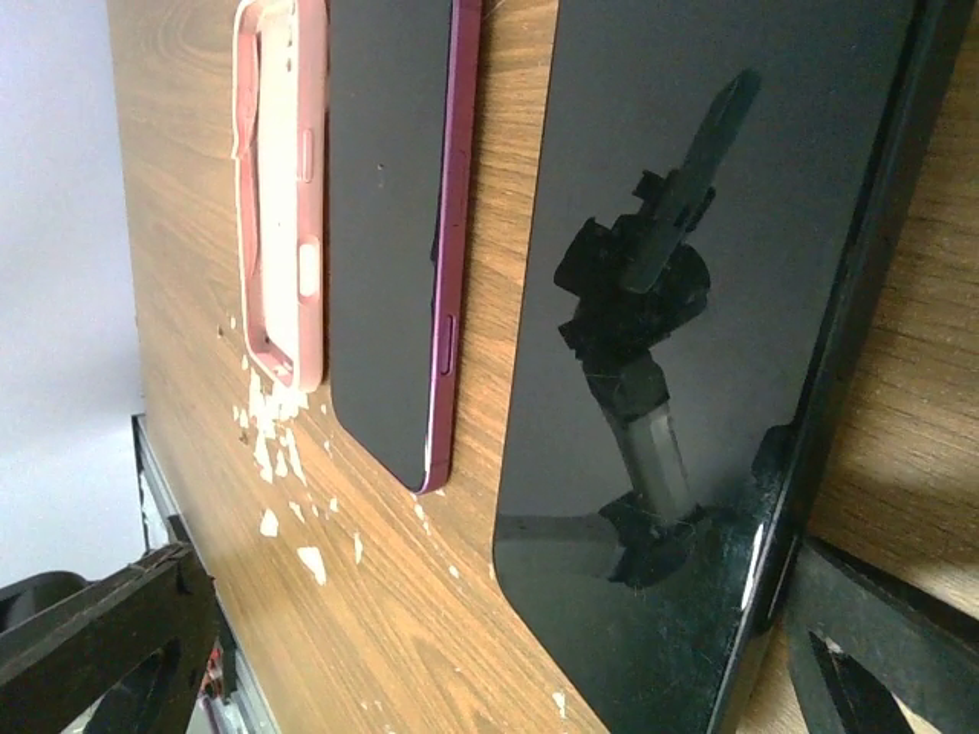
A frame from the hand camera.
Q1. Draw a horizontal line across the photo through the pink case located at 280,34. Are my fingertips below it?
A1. yes

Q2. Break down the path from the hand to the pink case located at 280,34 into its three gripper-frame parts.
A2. 82 mm to the left / 87 mm up / 192 mm forward

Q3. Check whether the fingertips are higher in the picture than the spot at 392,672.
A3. yes

